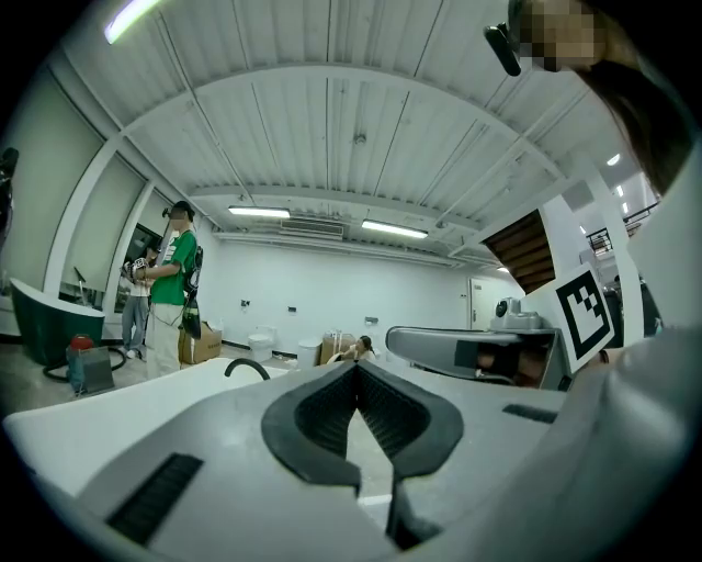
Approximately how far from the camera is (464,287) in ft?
13.87

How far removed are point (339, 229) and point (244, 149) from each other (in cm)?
215.5

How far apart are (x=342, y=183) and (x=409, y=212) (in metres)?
1.17

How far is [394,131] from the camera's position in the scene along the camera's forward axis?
4.704 feet

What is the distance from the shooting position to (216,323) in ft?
10.32

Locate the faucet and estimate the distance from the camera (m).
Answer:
(242, 360), 0.500 m

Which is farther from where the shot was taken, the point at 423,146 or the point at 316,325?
the point at 316,325

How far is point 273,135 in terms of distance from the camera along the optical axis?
59.85 inches

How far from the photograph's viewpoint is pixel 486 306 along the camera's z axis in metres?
4.16

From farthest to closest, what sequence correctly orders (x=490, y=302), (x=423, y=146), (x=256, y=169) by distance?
(x=490, y=302)
(x=256, y=169)
(x=423, y=146)

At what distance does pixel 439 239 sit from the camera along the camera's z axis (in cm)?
344.5

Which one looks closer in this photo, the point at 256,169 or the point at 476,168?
the point at 476,168

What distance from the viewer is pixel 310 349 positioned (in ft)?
8.81

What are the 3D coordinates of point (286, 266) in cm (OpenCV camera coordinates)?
(-156.3, -31.1, 379.7)

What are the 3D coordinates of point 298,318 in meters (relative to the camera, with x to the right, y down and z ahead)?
(-1.202, 0.893, 3.577)

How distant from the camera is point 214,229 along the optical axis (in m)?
3.40

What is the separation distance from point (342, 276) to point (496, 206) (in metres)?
3.40

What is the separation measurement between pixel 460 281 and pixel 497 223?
7.320ft
